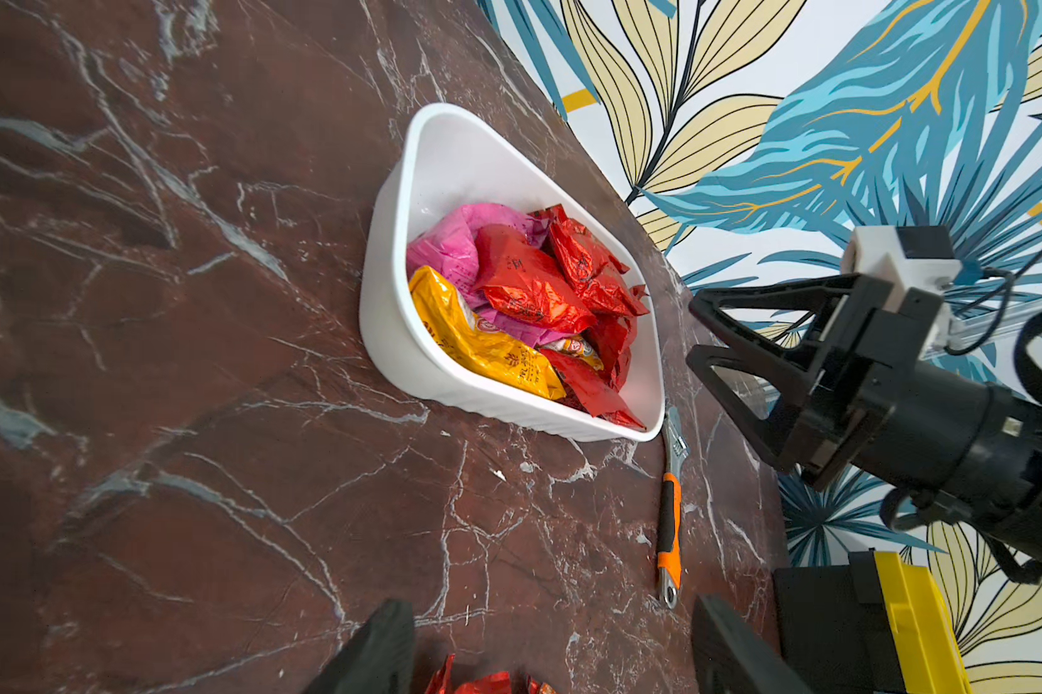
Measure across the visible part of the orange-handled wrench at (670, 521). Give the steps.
True size ≈ 19.4 cm
Edge pixels: (667, 606), (676, 410)
Size in the image = √((676 - 667)² + (606 - 410)²) = 196 px
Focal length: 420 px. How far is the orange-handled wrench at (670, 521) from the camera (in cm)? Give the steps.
Depth = focal length · true size / size in the image = 420 · 19.4 / 196 = 41.6 cm
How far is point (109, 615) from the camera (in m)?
0.141
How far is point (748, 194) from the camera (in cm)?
58.6
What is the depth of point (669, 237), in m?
0.653
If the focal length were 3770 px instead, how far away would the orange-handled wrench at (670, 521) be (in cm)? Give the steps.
Depth = focal length · true size / size in the image = 3770 · 19.4 / 196 = 373.2 cm
